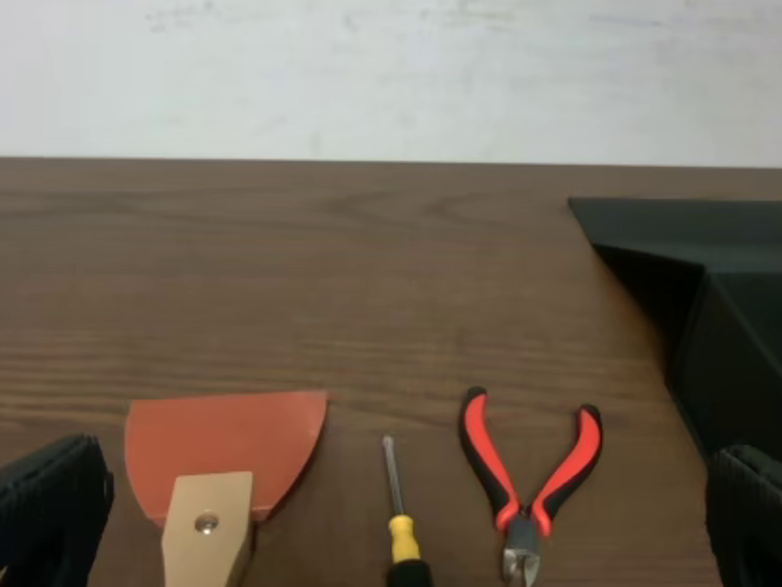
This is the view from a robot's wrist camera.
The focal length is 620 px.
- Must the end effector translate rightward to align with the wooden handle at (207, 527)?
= No
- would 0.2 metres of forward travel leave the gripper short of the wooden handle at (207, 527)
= No
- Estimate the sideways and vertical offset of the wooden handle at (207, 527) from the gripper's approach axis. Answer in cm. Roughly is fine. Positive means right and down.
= (-9, 14)
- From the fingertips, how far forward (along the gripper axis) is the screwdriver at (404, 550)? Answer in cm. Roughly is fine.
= 10
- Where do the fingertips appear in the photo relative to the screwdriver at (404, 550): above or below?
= Above
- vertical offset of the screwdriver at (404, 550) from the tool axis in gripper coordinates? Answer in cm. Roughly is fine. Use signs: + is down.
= 15
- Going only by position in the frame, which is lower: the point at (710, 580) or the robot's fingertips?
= The point at (710, 580)
